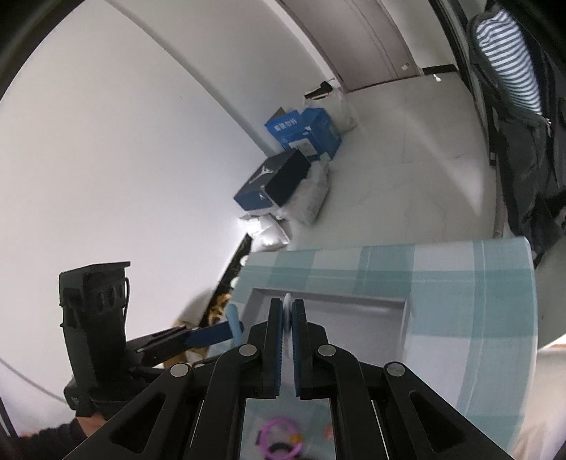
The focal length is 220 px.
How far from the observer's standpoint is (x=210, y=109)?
101.3 centimetres

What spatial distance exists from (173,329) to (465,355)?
290 mm

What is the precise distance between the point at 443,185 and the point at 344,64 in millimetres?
1772

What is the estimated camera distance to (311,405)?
0.185 metres

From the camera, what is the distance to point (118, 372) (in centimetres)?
10.5

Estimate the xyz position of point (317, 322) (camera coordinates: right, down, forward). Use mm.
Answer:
(40, 107, 243)

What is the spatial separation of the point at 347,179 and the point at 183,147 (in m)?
0.820

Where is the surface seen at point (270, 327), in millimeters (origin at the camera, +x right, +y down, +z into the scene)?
(-6, 42, 89)

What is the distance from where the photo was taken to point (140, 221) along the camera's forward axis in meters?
0.810

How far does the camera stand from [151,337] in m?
0.180

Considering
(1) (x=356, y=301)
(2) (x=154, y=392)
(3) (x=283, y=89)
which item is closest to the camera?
(2) (x=154, y=392)

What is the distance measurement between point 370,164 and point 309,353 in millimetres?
1139

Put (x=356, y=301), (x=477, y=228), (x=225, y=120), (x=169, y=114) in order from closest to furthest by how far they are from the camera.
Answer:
(x=356, y=301) → (x=477, y=228) → (x=169, y=114) → (x=225, y=120)

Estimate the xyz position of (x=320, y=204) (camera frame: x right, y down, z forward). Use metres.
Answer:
(0.175, -0.118, 1.032)

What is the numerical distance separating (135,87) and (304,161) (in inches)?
36.98

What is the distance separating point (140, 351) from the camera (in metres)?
0.144

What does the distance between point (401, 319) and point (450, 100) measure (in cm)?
159.7

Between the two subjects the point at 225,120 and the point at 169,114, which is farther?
the point at 225,120

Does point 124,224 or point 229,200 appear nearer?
point 124,224

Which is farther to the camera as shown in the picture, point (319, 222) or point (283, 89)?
point (283, 89)

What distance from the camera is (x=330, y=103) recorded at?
3.993 feet

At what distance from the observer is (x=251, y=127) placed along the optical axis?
1.226 meters

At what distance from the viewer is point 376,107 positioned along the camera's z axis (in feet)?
4.626
